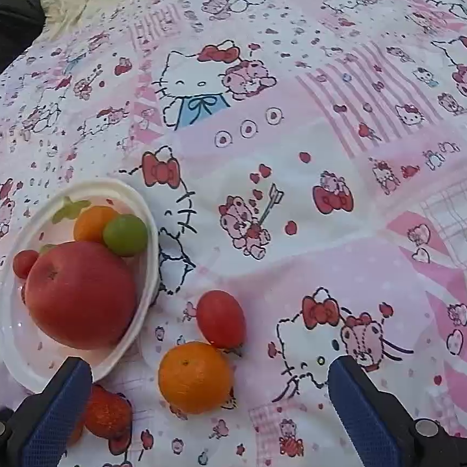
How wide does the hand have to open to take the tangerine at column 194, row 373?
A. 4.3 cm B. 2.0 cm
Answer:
A
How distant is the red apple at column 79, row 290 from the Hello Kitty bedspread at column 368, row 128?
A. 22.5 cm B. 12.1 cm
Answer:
A
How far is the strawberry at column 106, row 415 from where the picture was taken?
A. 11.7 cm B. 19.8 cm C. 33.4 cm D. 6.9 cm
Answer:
B
